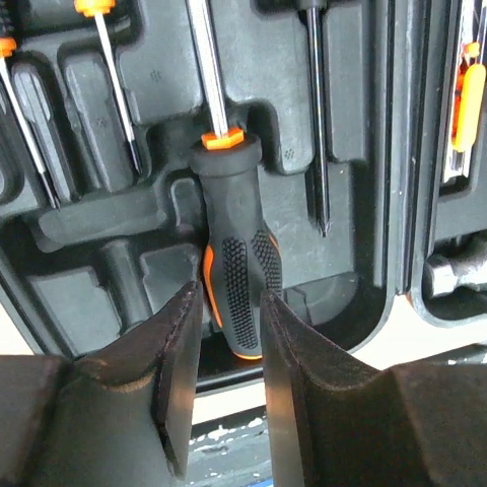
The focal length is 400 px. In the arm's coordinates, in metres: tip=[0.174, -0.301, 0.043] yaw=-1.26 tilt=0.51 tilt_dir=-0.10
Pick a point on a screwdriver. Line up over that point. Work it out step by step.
Screwdriver: pixel (241, 263)
Going straight down, the gripper lands at: (229, 296)
Error right in the picture ≈ 0.004 m
Error up in the picture ≈ 0.015 m
Picture right, in the arm's axes = (cos(yaw), sin(yaw)) = (cos(-1.26), sin(-1.26)) = (0.306, -0.952)
Picture up, in the arm's axes = (-sin(yaw), cos(yaw)) = (0.952, 0.306)
Move = error right × picture right + error up × picture up = 0.004 × (0.306, -0.952) + 0.015 × (0.952, 0.306) = (0.016, 0.001) m
New position = tip + move = (0.174, -0.301) + (0.016, 0.001) = (0.190, -0.300) m
Distance to move = √(0.016² + 0.001²) = 0.016 m
Already lined up (within 0.02 m)? 0.016 < 0.02, so yes
